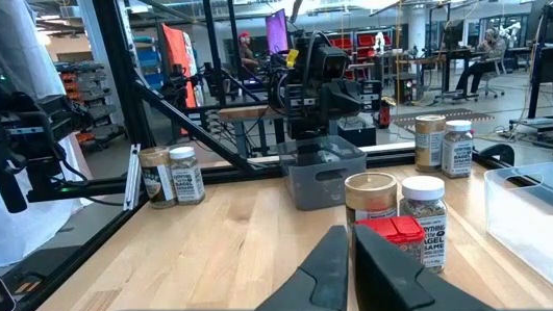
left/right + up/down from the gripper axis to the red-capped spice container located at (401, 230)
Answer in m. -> right by 0.074; down by 0.099
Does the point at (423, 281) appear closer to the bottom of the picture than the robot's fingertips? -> Yes
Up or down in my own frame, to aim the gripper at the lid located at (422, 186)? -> down
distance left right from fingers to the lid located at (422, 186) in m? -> right by 0.106
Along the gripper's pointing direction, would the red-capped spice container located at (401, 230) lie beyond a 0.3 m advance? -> No
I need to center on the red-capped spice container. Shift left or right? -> right
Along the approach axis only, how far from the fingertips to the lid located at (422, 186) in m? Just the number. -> 0.247
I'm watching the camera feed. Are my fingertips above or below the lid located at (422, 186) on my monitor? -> Below
